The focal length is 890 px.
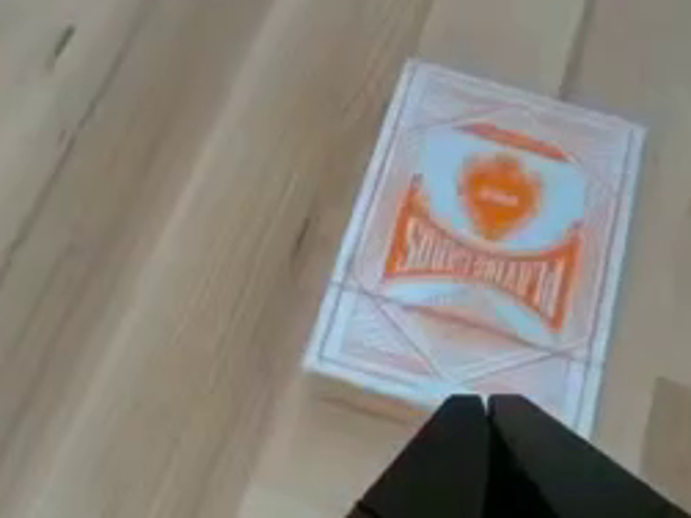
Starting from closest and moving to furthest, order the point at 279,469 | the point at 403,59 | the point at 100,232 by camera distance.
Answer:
the point at 279,469
the point at 100,232
the point at 403,59

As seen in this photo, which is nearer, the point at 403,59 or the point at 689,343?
the point at 689,343

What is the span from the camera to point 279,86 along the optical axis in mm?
253

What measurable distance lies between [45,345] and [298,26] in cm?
11.5

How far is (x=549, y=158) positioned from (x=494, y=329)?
5.5cm

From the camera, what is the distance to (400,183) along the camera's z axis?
0.24 metres

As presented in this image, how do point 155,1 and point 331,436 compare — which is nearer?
point 331,436

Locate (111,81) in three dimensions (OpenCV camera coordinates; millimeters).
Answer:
(-64, -49, 252)

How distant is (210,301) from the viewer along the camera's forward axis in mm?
224

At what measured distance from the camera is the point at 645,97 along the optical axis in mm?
257

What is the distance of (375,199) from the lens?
23.9 cm

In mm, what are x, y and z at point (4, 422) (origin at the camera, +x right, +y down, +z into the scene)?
(-78, 38, 209)

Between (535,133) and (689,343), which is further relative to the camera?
(535,133)

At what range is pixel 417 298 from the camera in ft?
0.74

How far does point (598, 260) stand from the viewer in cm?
23.3

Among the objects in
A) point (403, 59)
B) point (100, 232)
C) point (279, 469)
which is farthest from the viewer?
point (403, 59)

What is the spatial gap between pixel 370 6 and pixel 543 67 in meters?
0.05

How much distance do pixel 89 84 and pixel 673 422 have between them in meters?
0.18

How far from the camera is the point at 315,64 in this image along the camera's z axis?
257 mm

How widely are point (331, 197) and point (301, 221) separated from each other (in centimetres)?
1.1

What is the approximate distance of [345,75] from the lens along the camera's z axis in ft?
0.84

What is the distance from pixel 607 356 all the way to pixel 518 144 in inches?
2.56

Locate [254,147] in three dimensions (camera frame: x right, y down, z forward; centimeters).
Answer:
(-2.4, -3.0, 24.4)
